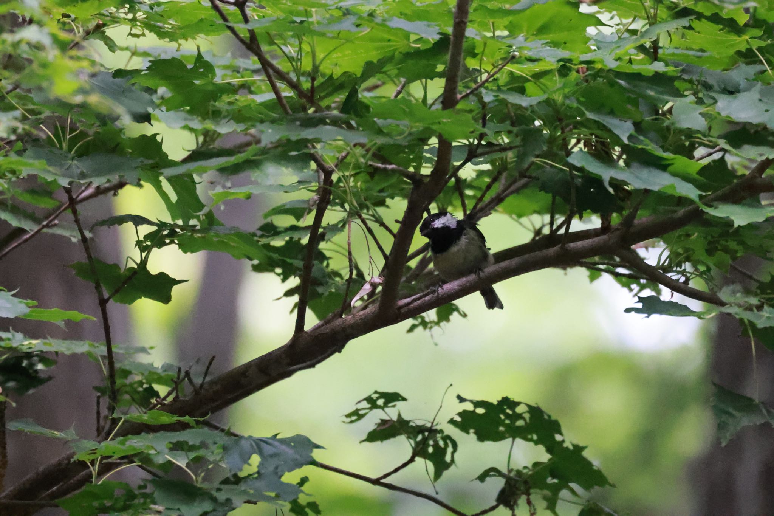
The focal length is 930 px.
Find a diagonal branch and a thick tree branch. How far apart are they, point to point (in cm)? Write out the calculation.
Diagonal branch: at (100, 299), depth ≈ 95.3 cm
Thick tree branch: at (666, 279), depth ≈ 92.2 cm
Difference in the image plane ≈ 57.3 cm
Depth difference = 95.3 − 92.2 = 3.1 cm
Distance = √(difference in the image plane² + depth difference²) = √(57.3² + 3.1²) = 57.4 cm
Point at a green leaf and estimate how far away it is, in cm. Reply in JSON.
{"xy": [635, 175], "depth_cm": 80.6}
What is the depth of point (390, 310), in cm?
93.0
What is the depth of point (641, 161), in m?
0.83
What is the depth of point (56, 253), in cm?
138.3
